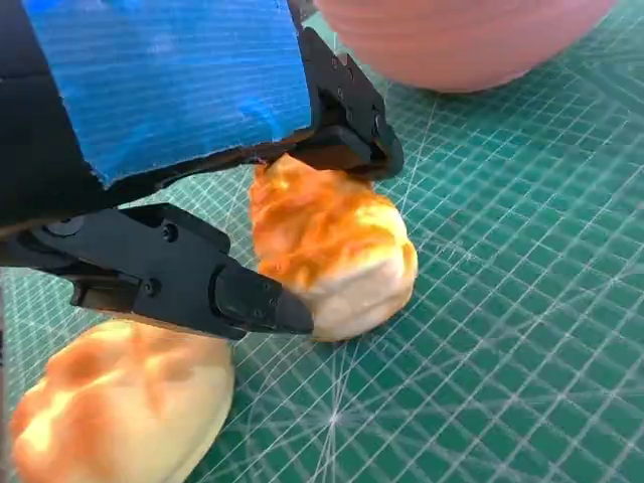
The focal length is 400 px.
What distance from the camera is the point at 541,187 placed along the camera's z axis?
0.176m

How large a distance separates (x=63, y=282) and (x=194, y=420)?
0.172 meters

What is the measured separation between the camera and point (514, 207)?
17.4cm

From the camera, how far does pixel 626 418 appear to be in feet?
0.374

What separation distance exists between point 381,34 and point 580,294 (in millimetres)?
146

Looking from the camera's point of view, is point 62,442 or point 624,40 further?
point 624,40

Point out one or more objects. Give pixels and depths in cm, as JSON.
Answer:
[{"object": "bread", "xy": [337, 252], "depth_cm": 13.8}]

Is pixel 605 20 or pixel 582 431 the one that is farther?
pixel 605 20

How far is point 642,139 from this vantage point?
6.89 inches

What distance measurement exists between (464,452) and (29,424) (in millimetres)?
145

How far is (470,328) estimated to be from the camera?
0.147 meters

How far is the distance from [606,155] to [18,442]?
0.843 feet

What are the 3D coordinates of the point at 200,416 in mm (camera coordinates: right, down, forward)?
(-43, 62, 142)

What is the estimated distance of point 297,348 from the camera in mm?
166

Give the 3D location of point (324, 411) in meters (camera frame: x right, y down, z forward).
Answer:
(0.001, 0.061, 0.145)

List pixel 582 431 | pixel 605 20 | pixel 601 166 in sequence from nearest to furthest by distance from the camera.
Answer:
pixel 582 431
pixel 601 166
pixel 605 20

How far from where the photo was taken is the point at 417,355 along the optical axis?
0.481 ft

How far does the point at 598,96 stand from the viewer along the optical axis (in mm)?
201
